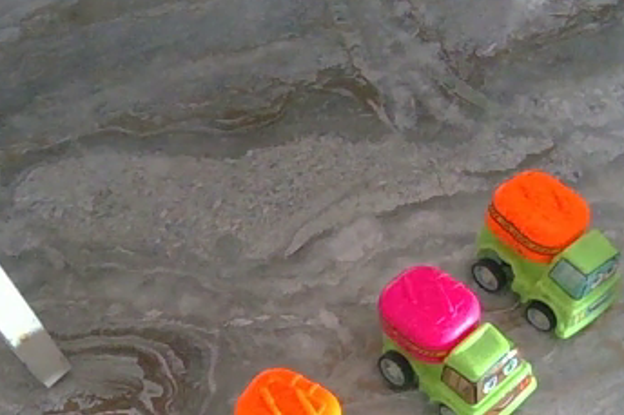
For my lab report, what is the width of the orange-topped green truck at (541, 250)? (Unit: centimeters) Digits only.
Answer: 5.1
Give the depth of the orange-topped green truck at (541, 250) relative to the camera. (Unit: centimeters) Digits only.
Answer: 23.0
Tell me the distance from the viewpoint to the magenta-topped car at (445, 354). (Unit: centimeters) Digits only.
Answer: 21.7
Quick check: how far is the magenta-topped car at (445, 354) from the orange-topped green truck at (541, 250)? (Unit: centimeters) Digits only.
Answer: 5.0
